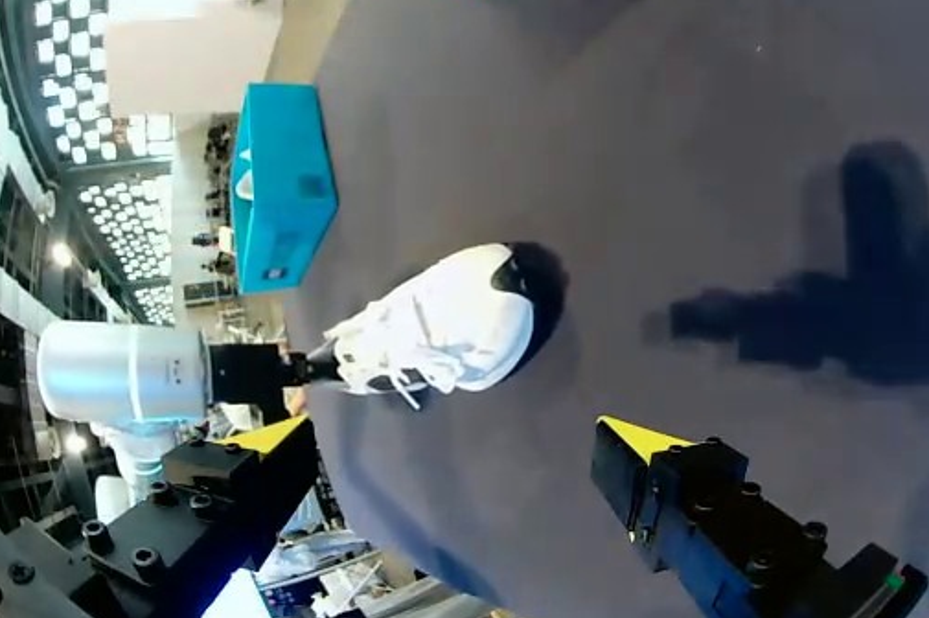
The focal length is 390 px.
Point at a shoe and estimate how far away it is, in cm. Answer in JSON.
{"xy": [453, 328], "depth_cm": 27.1}
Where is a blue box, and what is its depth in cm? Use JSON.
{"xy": [280, 227], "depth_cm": 59.9}
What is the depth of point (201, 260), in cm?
615.9
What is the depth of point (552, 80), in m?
0.252
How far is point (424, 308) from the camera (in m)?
0.288
